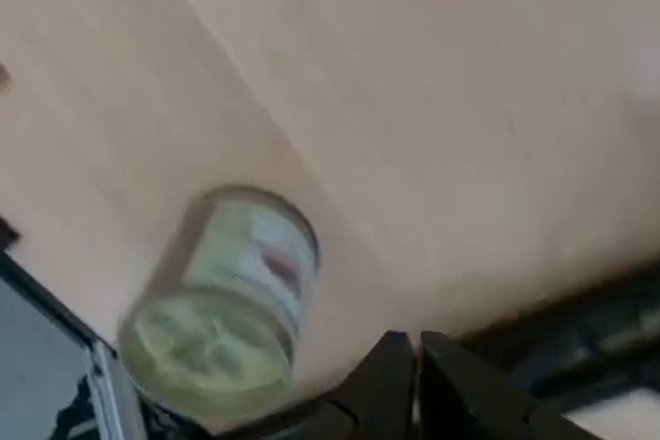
In the gripper's forward direction, the gap from the tips to the green-lidded jar at (208, 332) measures 114 millimetres.
The off-center distance of the green-lidded jar at (208, 332) from the gripper centerline is 71 millimetres to the left.
